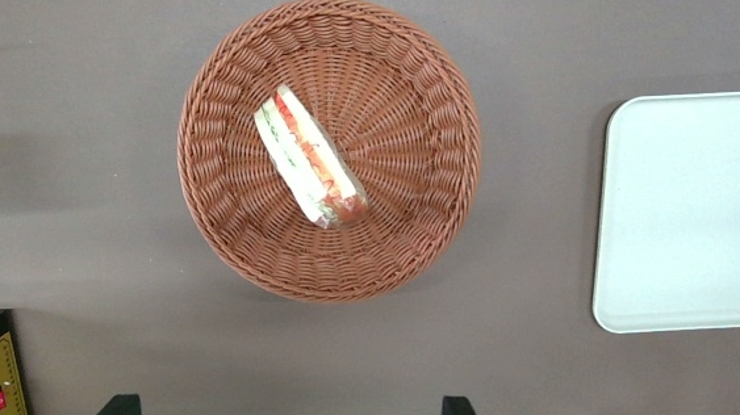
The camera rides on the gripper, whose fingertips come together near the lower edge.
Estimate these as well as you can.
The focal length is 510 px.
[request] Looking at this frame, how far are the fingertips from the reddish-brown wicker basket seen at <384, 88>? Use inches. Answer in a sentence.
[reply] From the end effector fingertips to the reddish-brown wicker basket seen at <384, 88> it is 16.4 in.
